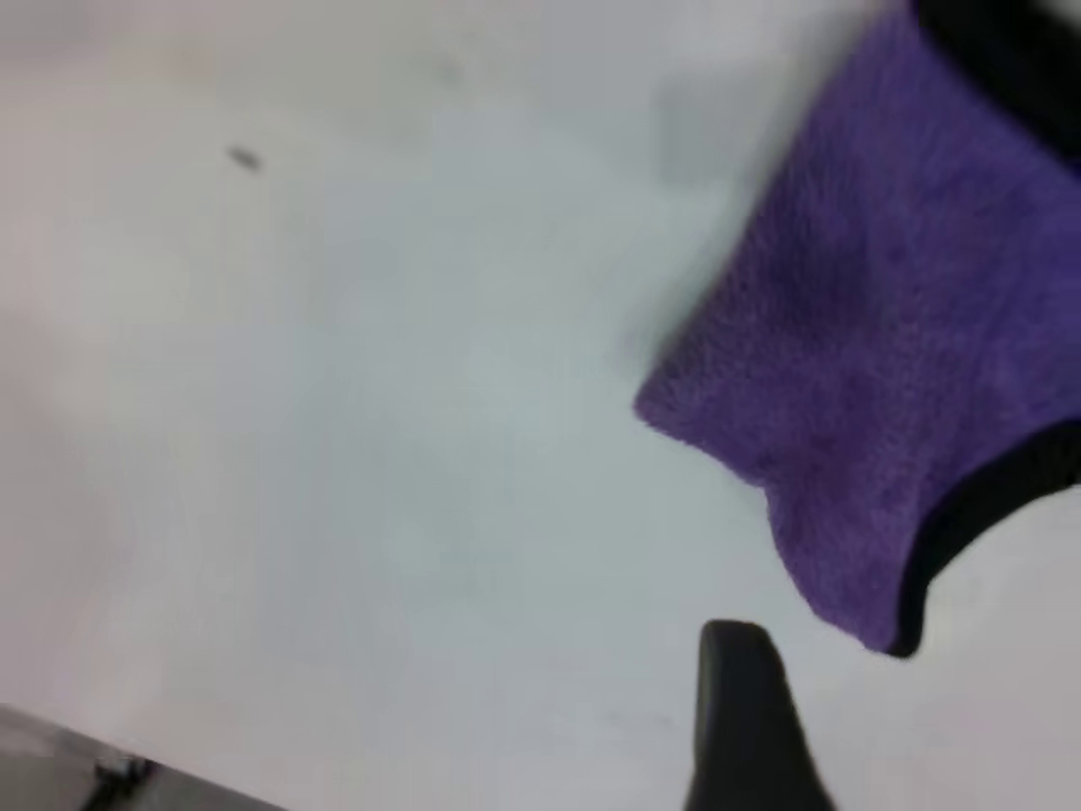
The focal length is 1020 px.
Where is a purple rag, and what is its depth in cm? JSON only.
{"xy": [875, 367], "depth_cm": 23.5}
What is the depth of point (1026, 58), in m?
0.193
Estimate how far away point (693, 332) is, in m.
0.244
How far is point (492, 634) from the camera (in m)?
0.314
